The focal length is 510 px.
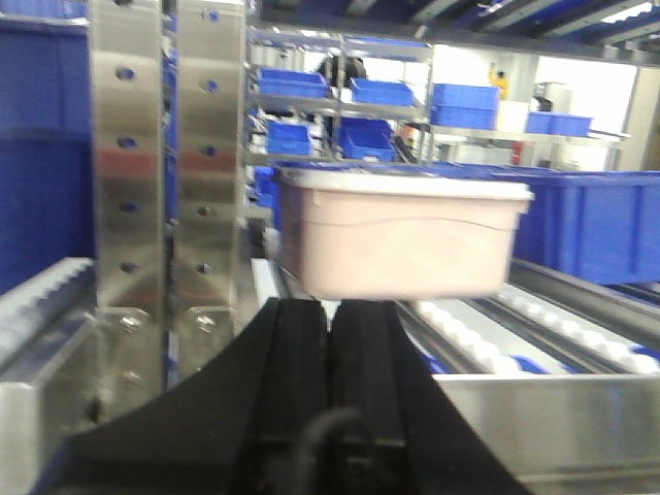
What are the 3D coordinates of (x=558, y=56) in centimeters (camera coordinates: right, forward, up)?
(53.3, 114.0, 37.5)

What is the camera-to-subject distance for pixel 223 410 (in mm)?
72

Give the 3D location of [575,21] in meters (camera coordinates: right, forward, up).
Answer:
(0.520, 1.037, 0.412)

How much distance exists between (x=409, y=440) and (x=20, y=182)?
1.998 ft

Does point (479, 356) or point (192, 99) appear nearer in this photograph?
point (192, 99)

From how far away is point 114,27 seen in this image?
358 millimetres

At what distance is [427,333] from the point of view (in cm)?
53.1

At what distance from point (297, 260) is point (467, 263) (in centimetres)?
21.1

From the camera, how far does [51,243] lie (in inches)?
24.45

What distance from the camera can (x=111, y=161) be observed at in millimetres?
377

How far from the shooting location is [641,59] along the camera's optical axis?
3.961 ft

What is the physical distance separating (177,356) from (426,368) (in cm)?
35.5

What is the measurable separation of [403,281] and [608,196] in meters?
0.382

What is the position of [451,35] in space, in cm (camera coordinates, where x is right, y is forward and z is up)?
(28.3, 109.0, 40.3)

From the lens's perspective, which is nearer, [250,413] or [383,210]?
[250,413]

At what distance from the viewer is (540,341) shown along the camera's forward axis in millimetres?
558

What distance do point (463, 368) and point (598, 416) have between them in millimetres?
111

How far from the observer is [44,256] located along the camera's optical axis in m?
0.636

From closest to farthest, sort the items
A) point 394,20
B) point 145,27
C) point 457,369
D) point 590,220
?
point 145,27
point 457,369
point 590,220
point 394,20

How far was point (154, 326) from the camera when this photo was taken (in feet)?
1.354

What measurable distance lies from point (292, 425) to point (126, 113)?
0.342 m

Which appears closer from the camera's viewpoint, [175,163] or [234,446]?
[234,446]

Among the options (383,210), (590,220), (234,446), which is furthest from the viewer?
(590,220)
